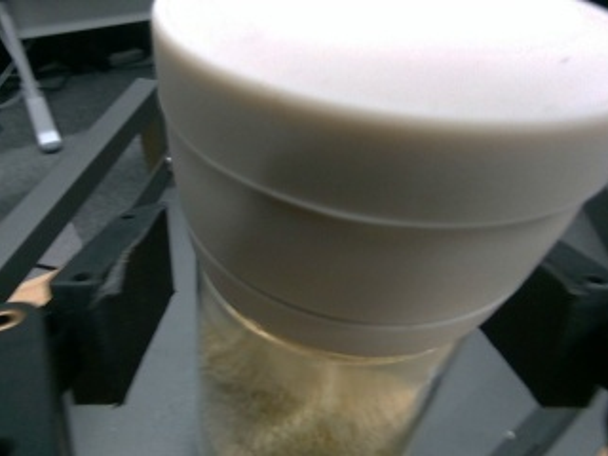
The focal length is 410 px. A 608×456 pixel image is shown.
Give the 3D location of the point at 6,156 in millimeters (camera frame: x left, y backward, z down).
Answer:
(1051, -1378, -252)

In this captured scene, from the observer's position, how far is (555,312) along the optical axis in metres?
0.08

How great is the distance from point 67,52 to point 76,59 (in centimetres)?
4.7

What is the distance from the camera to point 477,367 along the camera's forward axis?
17.8cm

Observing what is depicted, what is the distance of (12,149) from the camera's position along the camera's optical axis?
1415mm

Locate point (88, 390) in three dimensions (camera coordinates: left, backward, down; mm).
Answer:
(40, -74, 30)

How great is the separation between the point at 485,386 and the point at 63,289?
16.4 centimetres

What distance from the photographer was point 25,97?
58.81 inches

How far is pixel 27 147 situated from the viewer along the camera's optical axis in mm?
1430

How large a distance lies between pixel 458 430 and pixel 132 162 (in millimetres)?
1404

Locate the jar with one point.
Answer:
(390, 171)

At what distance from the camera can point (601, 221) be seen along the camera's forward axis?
9.02 inches

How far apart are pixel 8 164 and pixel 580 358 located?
168.4 cm

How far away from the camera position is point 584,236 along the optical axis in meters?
0.23

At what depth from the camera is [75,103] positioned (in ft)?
5.29
